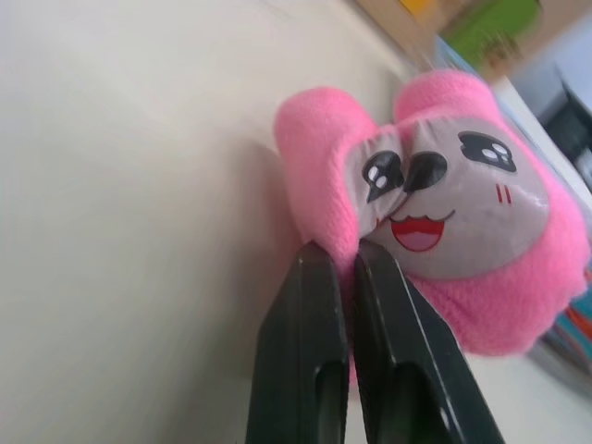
How far from the camera would you say the point at (493,174) is? A rough figure will do. Write numbers in words.
Answer:
nine centimetres
Which has more distance from the camera: the point at (437,315) or the point at (457,229)?
Answer:
the point at (457,229)
Distance, the point at (457,229) to the point at (568,215)? A rough figure will do. Write numbers in words.
Answer:
three centimetres
Find the depth of the point at (169,300). A rough figure will do. Write numbers in words.
Answer:
eight centimetres
